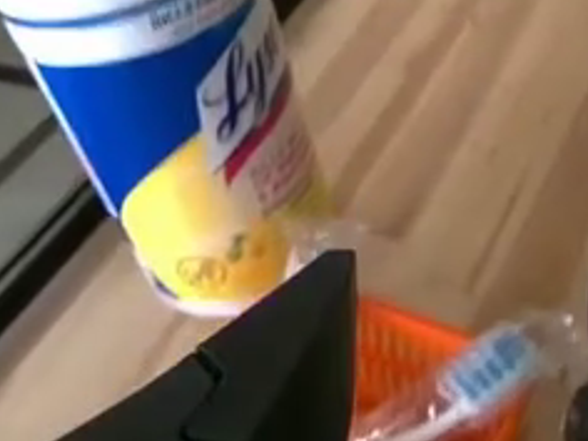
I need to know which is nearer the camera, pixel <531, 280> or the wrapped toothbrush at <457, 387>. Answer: the wrapped toothbrush at <457, 387>
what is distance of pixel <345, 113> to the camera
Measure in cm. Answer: approximately 52.2 cm
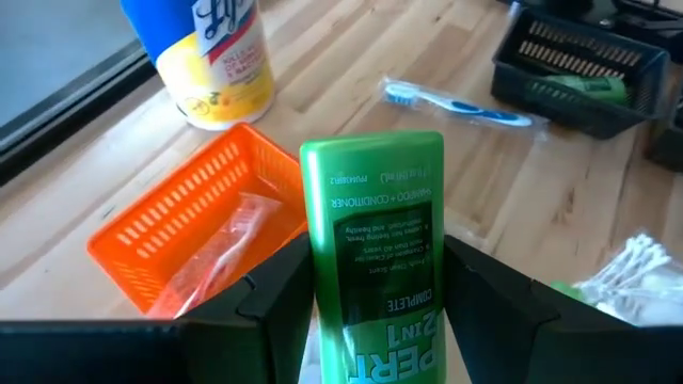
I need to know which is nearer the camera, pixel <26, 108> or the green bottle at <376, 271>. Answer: the green bottle at <376, 271>
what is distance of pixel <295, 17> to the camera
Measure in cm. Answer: approximately 46.3 cm
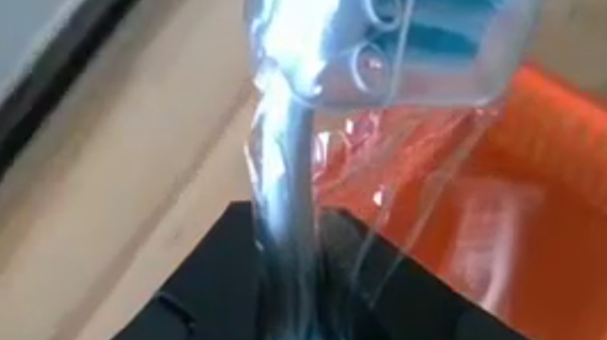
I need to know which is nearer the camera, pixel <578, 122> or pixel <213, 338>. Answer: pixel <213, 338>
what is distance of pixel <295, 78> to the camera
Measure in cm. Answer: approximately 8.0 cm
